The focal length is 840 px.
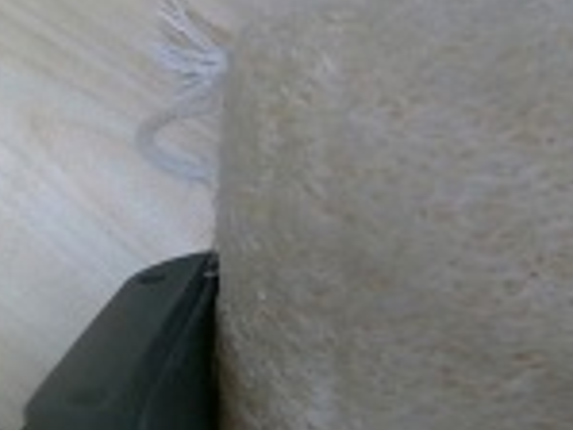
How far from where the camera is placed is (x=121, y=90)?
0.169 m

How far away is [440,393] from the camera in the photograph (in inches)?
2.90

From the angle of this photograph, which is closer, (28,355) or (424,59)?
(424,59)

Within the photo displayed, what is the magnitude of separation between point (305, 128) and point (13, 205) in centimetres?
12.4

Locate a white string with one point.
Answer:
(186, 90)

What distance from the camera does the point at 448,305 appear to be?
0.237 feet

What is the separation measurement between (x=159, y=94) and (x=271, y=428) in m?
0.099

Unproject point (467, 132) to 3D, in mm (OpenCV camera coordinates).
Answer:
(15, -7, 70)

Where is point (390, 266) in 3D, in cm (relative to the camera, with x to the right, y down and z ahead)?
(0.9, 0.5, 7.3)

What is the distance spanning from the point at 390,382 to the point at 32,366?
13.6 cm

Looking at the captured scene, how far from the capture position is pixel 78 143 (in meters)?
0.175

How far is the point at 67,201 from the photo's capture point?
179 millimetres

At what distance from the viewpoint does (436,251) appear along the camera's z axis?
2.82 inches

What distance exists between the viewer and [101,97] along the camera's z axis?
0.171 m

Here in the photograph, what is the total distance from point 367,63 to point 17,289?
0.137m

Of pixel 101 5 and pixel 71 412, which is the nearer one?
pixel 71 412

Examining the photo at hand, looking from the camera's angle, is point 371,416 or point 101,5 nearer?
point 371,416

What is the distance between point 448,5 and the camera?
0.071 metres
